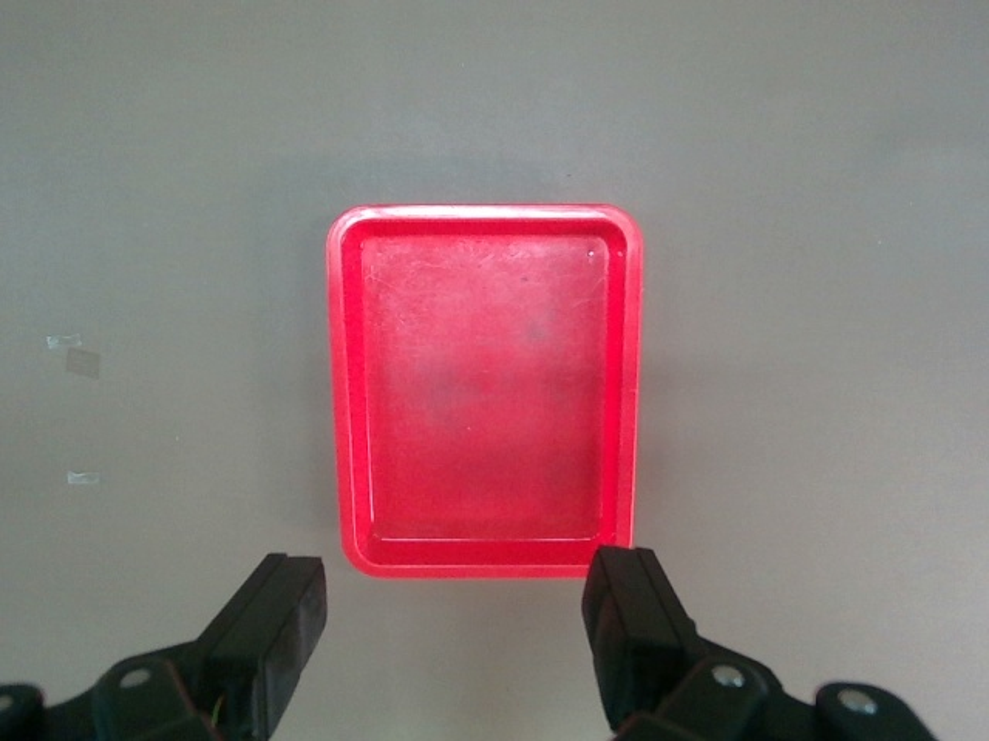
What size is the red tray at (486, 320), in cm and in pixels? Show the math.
True size ~ 33.0 cm
Edges: (483, 206), (483, 576)
Size in the image = 576 - 206 = 370 px
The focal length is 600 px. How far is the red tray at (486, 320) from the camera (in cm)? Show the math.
Distance from the camera = focal length * true size / size in the image = 600 * 33.0 / 370 = 53.5 cm
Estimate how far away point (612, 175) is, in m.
0.514
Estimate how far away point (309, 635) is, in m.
0.172
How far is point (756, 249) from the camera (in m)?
0.524
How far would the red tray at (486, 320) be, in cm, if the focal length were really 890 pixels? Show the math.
Distance from the camera = focal length * true size / size in the image = 890 * 33.0 / 370 = 79.4 cm
